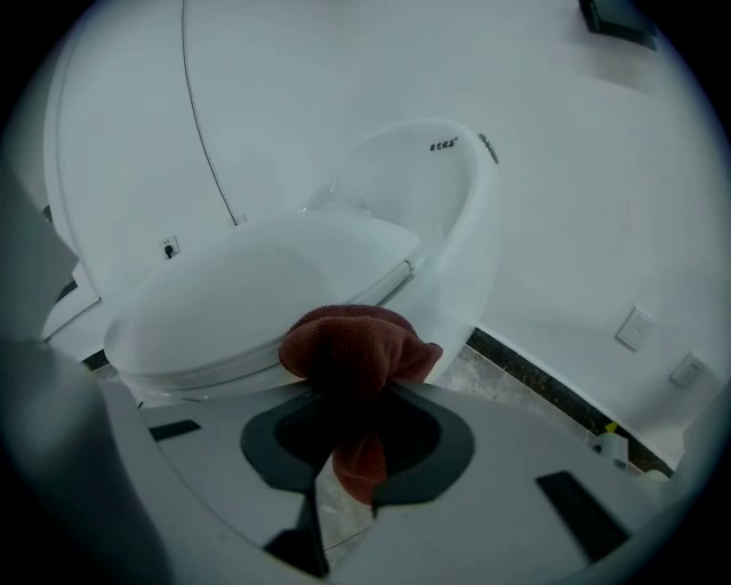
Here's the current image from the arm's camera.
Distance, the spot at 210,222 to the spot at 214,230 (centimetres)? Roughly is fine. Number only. 4
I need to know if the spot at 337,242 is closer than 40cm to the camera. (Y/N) Y.
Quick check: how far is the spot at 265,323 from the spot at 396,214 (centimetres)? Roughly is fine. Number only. 25
